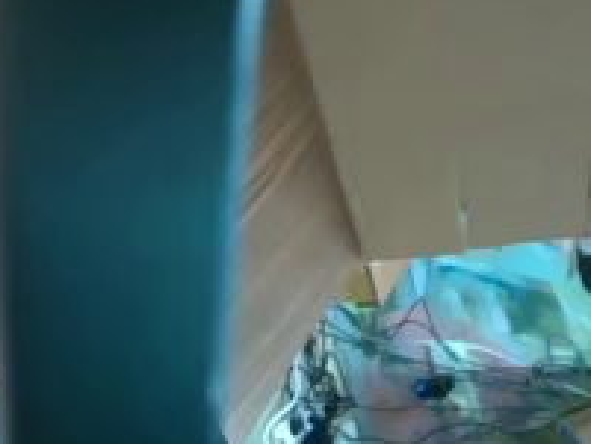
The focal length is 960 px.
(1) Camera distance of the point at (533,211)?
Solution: 95.4 cm
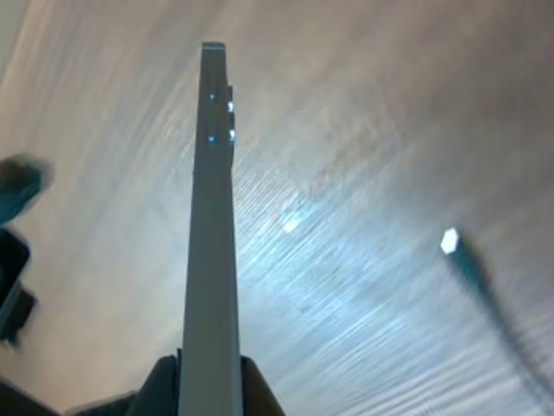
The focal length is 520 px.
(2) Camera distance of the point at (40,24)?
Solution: 52.9 cm
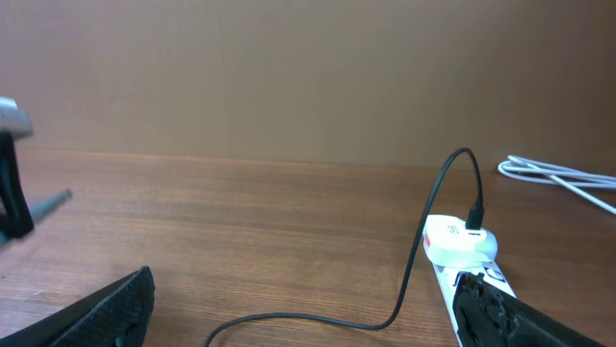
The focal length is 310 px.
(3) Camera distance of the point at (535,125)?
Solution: 57.1 cm
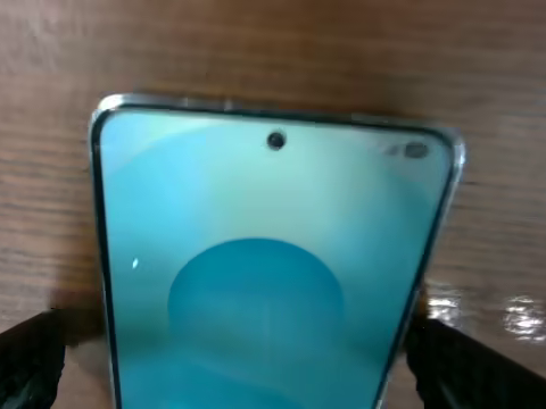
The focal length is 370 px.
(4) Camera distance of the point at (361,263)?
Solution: 8.2 cm
